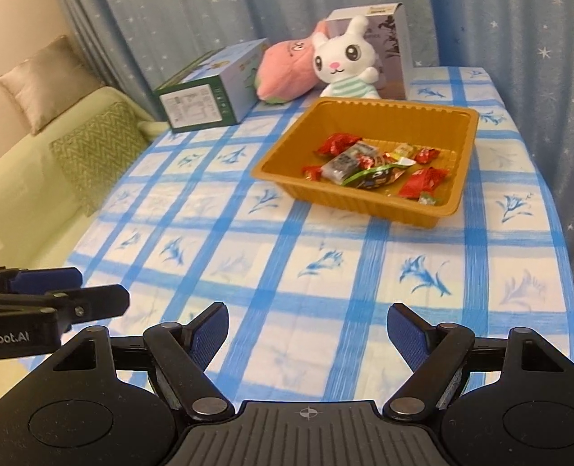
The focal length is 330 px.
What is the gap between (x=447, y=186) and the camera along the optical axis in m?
0.412

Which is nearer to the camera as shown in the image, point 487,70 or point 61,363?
point 61,363

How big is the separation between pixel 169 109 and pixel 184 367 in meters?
0.795

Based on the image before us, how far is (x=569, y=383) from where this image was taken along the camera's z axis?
50 millimetres

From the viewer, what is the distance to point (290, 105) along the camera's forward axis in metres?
0.720

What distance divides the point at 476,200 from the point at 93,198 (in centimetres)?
139.8

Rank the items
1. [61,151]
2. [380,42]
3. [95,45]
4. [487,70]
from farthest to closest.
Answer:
[95,45] > [61,151] > [487,70] > [380,42]

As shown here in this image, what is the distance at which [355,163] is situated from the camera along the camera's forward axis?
0.472 metres

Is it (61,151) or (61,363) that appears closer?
(61,363)

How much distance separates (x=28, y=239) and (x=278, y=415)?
1603mm

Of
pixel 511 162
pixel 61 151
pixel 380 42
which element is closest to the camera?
pixel 511 162

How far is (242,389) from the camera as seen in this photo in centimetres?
32.0

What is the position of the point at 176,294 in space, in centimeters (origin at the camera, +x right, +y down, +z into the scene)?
(-15.1, 8.3, 43.8)

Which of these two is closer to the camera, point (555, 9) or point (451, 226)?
point (451, 226)

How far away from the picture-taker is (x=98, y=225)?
62.4 cm

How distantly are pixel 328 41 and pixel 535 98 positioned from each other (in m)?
0.521

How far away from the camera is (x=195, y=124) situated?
757 millimetres

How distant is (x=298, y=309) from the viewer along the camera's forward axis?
0.368 m

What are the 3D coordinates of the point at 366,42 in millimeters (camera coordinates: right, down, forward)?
(136, -337, 517)

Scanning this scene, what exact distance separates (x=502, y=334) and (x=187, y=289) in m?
0.381

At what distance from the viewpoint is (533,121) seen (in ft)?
2.115

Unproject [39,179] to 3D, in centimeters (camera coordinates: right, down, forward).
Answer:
(-107.7, -22.4, 116.1)

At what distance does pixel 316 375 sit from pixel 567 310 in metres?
0.271
